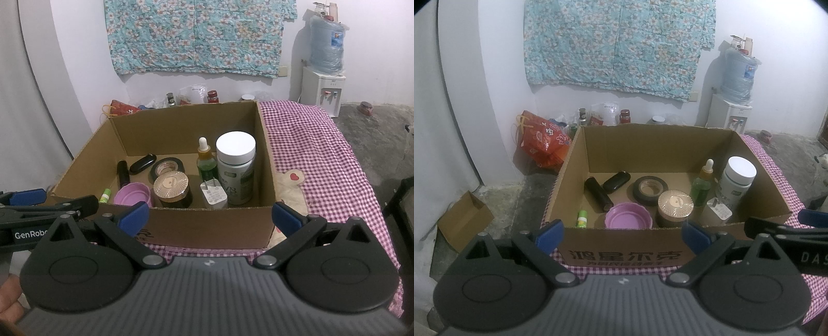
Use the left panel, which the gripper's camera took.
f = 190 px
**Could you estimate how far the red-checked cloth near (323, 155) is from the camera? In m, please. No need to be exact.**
About 0.36 m.

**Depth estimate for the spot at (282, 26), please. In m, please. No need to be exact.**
About 1.07 m.

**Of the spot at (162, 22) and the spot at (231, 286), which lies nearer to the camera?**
The spot at (231, 286).

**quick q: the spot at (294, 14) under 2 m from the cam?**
Yes.

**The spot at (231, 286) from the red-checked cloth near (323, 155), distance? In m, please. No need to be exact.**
About 0.40 m.

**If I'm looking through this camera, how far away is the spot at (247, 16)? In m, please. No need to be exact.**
About 1.04 m.

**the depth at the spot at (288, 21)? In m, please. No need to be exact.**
About 1.04 m.

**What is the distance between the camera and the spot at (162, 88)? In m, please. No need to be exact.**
About 1.43 m.

